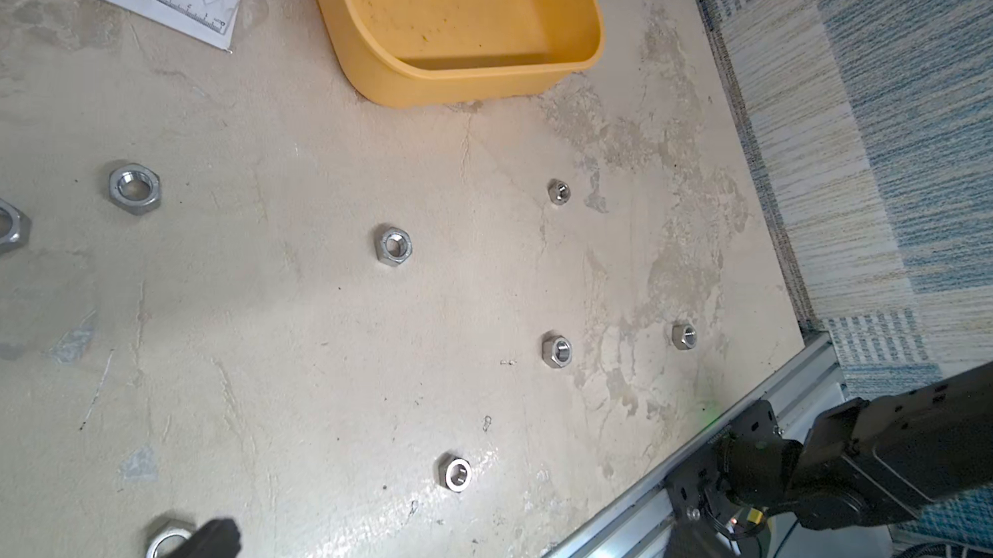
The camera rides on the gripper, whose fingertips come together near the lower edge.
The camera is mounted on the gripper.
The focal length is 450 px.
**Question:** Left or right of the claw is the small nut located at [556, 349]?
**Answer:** Right.

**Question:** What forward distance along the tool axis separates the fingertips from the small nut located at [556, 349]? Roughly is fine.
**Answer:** Approx. 26cm.

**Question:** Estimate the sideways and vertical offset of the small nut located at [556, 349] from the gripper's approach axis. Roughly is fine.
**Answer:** 8cm to the right, then 13cm down.

